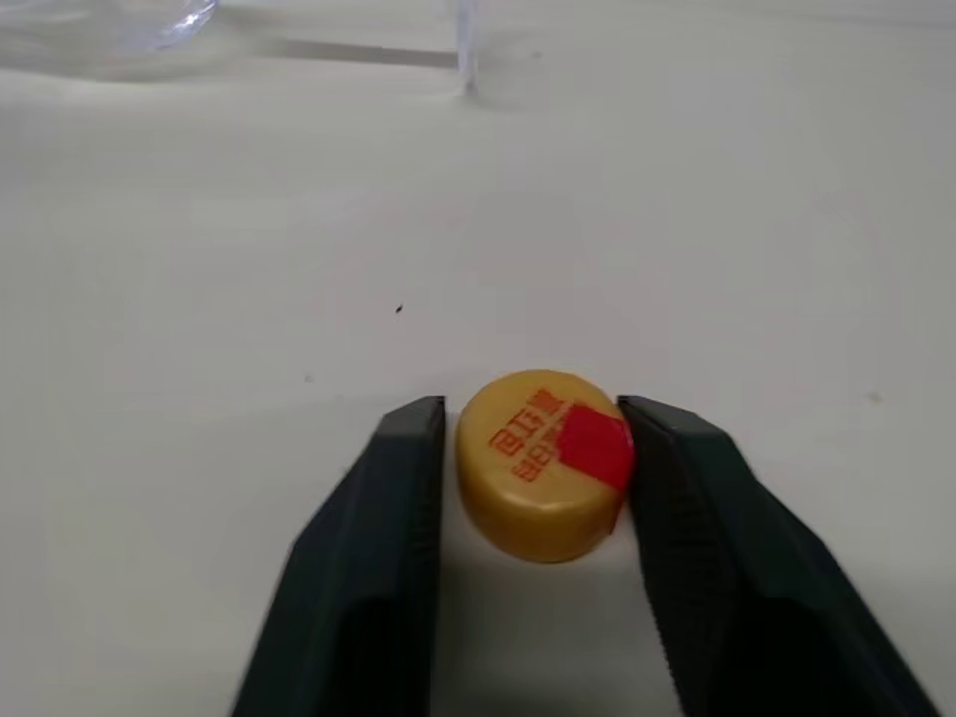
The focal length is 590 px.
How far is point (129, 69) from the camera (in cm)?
18.0
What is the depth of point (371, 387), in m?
0.115
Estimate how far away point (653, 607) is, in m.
0.086
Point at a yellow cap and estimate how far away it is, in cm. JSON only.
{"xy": [545, 511], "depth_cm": 8.4}
